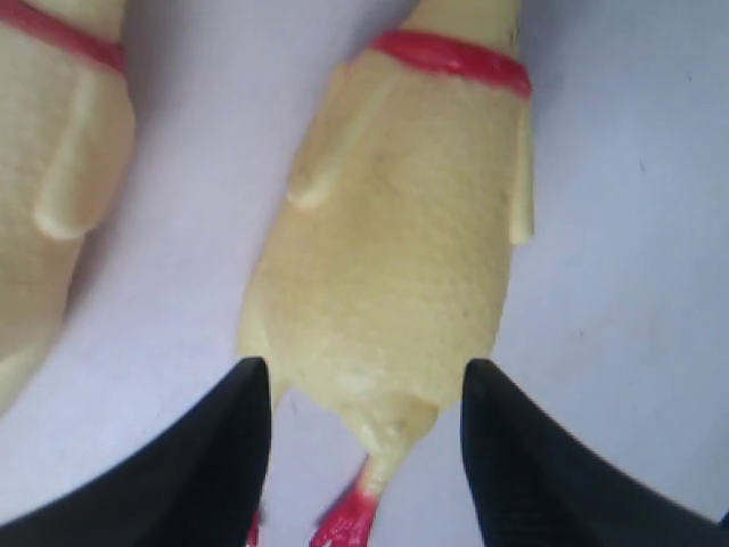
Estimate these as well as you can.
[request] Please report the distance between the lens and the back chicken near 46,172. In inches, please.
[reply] 5.9 inches.
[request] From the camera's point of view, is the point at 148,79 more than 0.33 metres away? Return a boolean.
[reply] False
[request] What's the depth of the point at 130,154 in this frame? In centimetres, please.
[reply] 18.3 centimetres.
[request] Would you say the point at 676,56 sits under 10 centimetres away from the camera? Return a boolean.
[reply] False
